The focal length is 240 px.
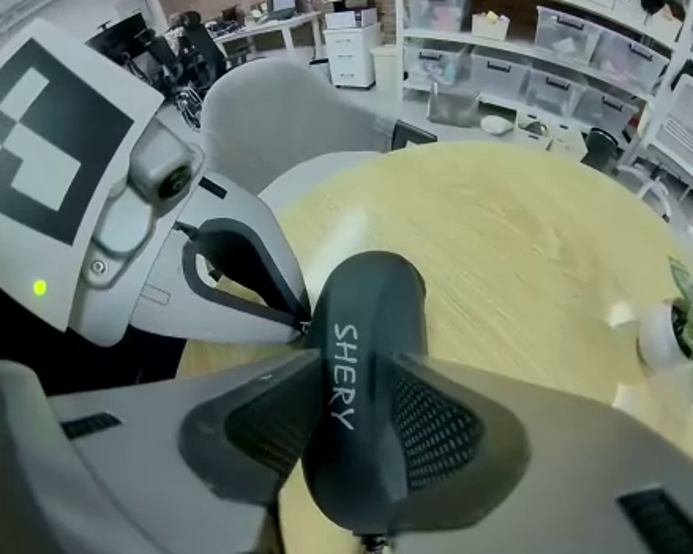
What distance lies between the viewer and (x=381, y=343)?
0.376 ft

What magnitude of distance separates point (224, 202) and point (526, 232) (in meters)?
0.258

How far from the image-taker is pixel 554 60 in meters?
0.820

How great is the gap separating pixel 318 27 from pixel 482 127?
221.7cm

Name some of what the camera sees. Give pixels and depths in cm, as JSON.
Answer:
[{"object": "case", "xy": [370, 354], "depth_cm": 11.3}]

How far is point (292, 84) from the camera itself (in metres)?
0.444

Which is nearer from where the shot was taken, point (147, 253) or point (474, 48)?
point (147, 253)

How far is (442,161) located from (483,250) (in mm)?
129

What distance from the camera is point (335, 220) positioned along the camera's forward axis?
0.768ft

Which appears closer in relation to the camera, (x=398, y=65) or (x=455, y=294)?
(x=455, y=294)

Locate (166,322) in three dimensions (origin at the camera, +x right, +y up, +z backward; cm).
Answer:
(-9.0, -2.6, -10.6)

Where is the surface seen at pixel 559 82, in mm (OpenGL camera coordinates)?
(1491, 1285, -943)

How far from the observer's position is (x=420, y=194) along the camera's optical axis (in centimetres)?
23.3

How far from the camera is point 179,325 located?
0.111 metres

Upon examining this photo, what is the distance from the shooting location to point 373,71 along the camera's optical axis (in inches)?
71.18

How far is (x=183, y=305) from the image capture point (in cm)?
11.2

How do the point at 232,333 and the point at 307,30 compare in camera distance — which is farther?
the point at 307,30

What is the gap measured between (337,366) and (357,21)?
2.526 meters
